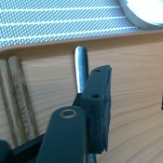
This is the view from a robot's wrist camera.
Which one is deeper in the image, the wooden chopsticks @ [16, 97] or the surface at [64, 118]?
The wooden chopsticks @ [16, 97]
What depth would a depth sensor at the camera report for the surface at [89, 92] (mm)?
About 80 millimetres
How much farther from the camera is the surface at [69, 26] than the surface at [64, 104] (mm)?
About 30 millimetres
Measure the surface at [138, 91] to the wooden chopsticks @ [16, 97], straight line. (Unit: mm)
About 92 millimetres
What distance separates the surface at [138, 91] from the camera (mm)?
About 165 millimetres
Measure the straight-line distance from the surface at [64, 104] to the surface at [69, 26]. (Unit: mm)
About 70 millimetres
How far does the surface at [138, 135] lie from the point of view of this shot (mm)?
About 150 millimetres
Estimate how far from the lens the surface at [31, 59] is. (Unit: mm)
About 156 millimetres
